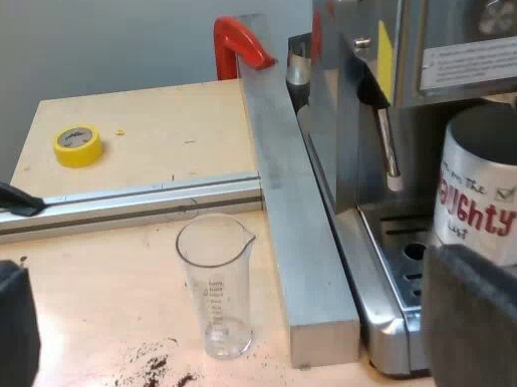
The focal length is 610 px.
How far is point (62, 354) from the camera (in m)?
0.506
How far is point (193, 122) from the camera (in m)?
0.762
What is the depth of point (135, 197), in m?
0.619
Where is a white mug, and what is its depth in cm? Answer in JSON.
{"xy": [482, 194], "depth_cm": 42.5}
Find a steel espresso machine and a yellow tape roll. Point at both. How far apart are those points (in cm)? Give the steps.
Steel espresso machine: pixel (420, 35), depth ≈ 31.3 cm
Yellow tape roll: pixel (76, 143), depth ≈ 71.4 cm
Offset in the image plane ≈ 27.0 cm
Depth offset = 71.4 − 31.3 = 40.1 cm
Total distance = √(offset in the image plane² + depth offset²) = √(27.0² + 40.1²) = 48.3 cm
